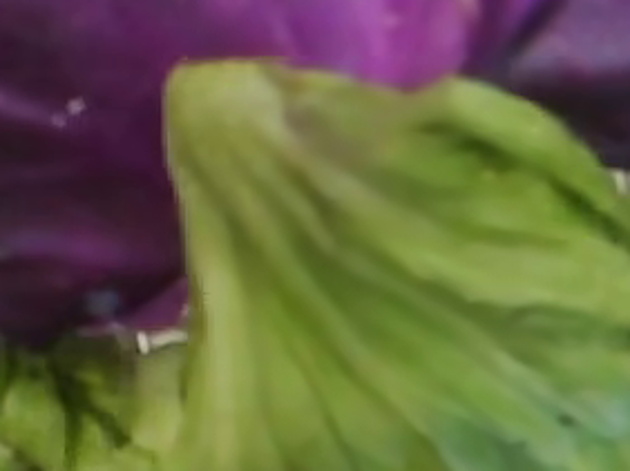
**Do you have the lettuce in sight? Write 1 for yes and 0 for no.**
1

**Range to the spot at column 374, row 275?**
100 mm

